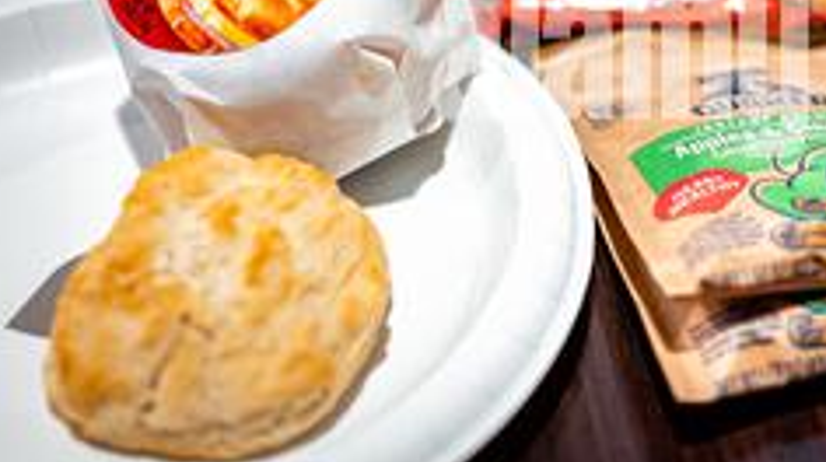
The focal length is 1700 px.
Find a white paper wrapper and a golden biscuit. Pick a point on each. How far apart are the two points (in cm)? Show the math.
White paper wrapper: at (341, 40), depth ~ 36.0 cm
Golden biscuit: at (218, 309), depth ~ 32.8 cm
Offset in the image plane ~ 5.6 cm
Depth offset = 36.0 - 32.8 = 3.2 cm
Straight-line distance = sqrt(offset in the image plane**2 + depth offset**2) = sqrt(5.6**2 + 3.2**2) = 6.4 cm
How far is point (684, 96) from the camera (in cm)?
40.3
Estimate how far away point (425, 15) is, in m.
0.379
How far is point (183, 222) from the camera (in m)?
0.340
